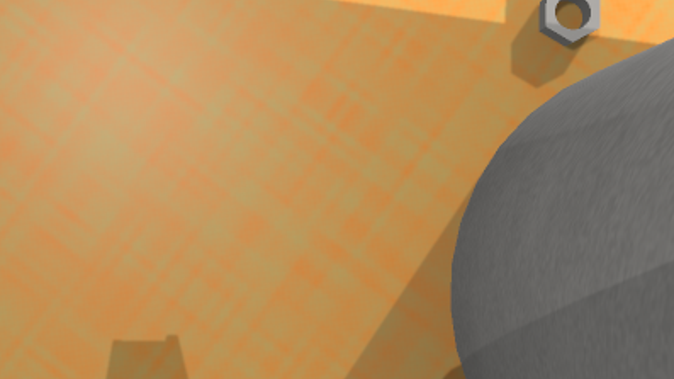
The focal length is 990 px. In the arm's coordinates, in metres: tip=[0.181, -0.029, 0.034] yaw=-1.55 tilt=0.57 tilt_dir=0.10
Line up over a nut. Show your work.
Nut: at (581, 2)
Going straight down, the gripper lands at: (338, 276)
Error right in the picture ≈ 0.044 m
Error up in the picture ≈ 0.051 m
Picture right, in the arm's axes = (cos(yaw), sin(yaw)) = (cos(-1.55), sin(-1.55)) = (0.021, -1.000)
Picture up, in the arm's axes = (-sin(yaw), cos(yaw)) = (1.000, 0.021)
Move = error right × picture right + error up × picture up = 0.044 × (0.021, -1.000) + 0.051 × (1.000, 0.021) = (0.052, -0.043) m
Goal = tip + move = (0.181, -0.029) + (0.052, -0.043) = (0.233, -0.072) m
Distance to move = √(0.052² + (-0.043)²) = 0.067 m
Lined up to begin with (within 0.02 m)? 0.067 ≥ 0.02, so no
